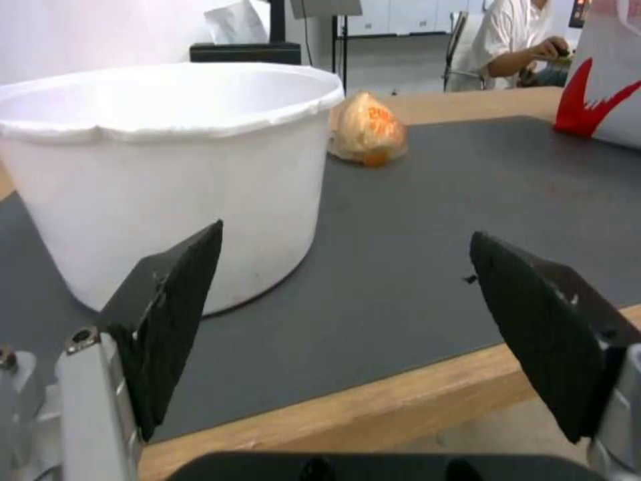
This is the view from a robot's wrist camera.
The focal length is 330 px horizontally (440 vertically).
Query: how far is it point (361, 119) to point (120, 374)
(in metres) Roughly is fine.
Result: 0.35 metres
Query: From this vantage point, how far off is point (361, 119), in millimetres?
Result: 387 millimetres
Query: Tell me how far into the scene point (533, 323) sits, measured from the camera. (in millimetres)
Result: 95 millimetres
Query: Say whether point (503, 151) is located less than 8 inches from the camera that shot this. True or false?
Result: False
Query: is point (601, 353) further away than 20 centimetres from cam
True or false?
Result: False
